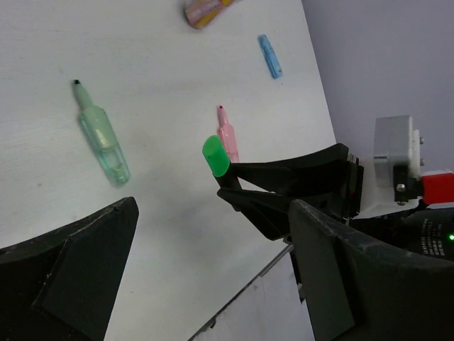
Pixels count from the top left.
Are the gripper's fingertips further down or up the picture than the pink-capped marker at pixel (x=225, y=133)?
Down.
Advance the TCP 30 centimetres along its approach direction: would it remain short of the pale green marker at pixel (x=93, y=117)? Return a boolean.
False
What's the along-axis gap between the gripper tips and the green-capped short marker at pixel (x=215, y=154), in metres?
0.093 metres.
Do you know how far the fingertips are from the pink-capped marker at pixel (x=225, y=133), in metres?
0.290 metres.
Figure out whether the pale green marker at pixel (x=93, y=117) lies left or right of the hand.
Left.
